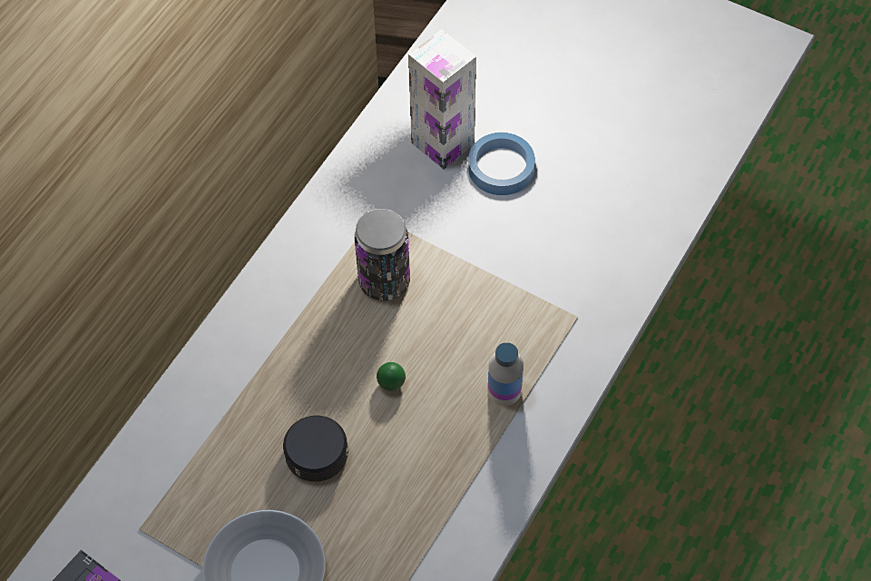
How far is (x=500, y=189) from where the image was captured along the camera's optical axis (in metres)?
2.326

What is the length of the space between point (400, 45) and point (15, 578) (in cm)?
173.1

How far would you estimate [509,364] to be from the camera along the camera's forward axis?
207.3cm

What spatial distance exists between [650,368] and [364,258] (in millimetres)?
1159

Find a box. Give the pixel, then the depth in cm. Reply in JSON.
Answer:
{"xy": [442, 98], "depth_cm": 222.1}

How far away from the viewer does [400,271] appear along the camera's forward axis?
2.190m

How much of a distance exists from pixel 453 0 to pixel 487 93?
0.648 feet

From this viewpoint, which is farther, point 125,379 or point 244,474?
point 125,379

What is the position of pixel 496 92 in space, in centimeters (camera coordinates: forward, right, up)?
(244.2, 9.5, 30.7)

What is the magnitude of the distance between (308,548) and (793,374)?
1439mm

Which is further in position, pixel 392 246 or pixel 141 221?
pixel 141 221

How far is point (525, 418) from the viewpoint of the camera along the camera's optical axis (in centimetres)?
214.5

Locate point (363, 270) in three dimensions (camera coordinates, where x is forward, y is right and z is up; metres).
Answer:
(2.188, -0.100, 0.028)

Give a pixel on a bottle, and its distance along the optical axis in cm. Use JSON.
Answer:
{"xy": [505, 375], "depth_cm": 208.7}

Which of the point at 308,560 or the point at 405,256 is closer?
the point at 308,560

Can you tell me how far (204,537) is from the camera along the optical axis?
6.744 ft

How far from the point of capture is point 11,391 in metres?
2.460

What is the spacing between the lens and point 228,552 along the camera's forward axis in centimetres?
203.5

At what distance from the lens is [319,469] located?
2068mm
